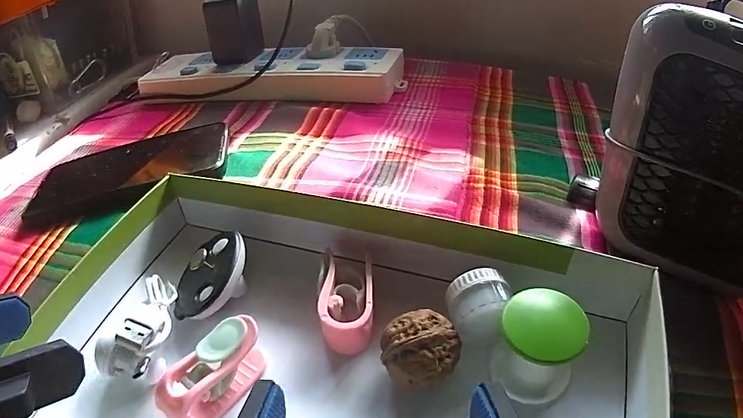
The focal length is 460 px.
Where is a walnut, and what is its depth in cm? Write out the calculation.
Pixel: (420, 346)
Edges: (384, 365), (455, 329)
Apparent size = sqrt((455 - 384)^2 + (365 - 329)^2) = 80 px
Physical size ≈ 2.9 cm
Depth = focal length * physical size / apparent size = 460 * 2.9 / 80 = 16.7 cm
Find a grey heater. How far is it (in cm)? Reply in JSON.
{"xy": [721, 154], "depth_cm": 15.2}
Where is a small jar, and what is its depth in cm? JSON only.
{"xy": [478, 297], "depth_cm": 16.9}
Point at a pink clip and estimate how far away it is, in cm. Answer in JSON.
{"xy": [346, 305], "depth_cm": 18.7}
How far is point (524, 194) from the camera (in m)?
0.258
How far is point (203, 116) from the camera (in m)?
0.364
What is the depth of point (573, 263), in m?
0.176
